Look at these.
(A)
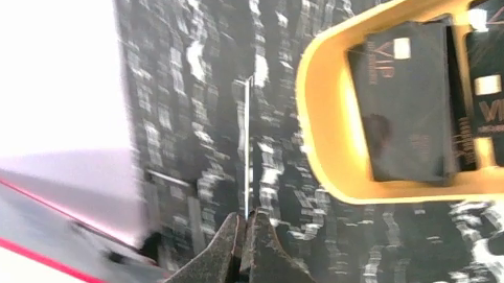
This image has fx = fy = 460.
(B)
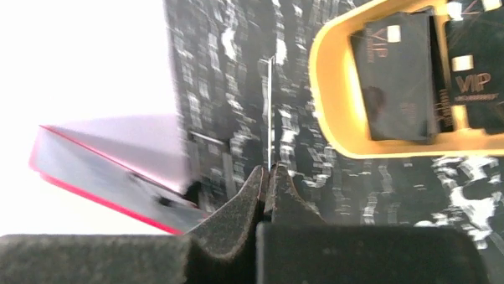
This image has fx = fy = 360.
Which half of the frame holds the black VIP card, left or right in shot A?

Right.

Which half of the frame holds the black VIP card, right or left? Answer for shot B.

Right.

